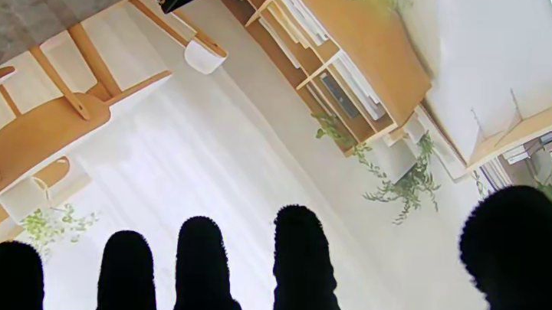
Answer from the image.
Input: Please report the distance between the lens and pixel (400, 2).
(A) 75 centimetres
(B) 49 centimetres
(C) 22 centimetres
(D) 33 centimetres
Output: A
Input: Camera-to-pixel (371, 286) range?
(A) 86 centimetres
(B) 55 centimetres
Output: B
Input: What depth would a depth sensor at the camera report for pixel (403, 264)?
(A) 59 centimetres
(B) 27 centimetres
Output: A
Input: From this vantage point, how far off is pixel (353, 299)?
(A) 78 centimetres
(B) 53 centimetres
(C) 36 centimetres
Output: B
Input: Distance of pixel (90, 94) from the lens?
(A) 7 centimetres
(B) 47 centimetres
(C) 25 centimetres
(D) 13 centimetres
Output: B
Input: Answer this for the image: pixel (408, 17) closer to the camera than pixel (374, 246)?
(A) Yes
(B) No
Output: B
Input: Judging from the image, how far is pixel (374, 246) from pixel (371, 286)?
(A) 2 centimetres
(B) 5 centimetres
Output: B
